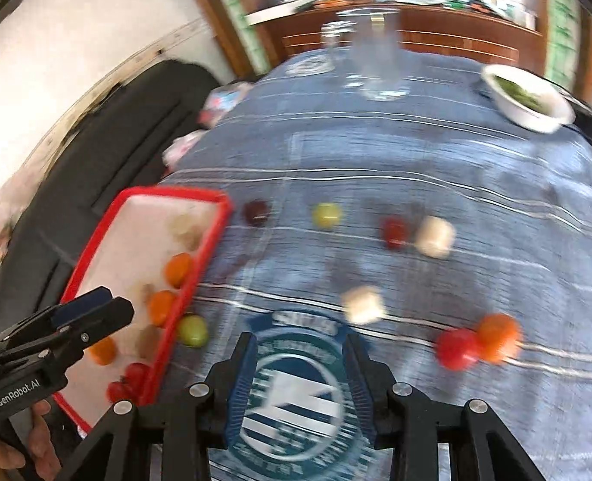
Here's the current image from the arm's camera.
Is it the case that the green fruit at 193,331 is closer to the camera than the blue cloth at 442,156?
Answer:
yep
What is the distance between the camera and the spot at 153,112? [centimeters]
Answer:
About 90.3 cm from the camera.
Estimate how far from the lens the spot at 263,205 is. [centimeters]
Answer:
Roughly 26.5 cm.
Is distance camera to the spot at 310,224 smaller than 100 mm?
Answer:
nope
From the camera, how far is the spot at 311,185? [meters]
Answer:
That's 0.285 m.
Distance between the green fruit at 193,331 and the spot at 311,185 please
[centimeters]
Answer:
Around 18.9 cm, point to point.
